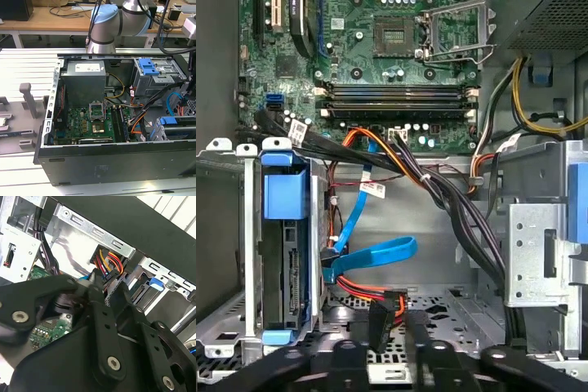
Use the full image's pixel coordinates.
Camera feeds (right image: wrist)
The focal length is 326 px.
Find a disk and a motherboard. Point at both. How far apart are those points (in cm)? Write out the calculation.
Disk: pixel (290, 278), depth ≈ 19.7 cm
Motherboard: pixel (393, 49), depth ≈ 32.7 cm
Gap across the image ≈ 21.3 cm
Depth gap = 32.7 - 19.7 = 13.0 cm
Straight-line distance = sqrt(gap across the image^2 + depth gap^2) = sqrt(21.3^2 + 13.0^2) = 25.0 cm
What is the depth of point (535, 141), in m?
0.322
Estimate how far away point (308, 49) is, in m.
0.292
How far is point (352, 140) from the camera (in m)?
0.299
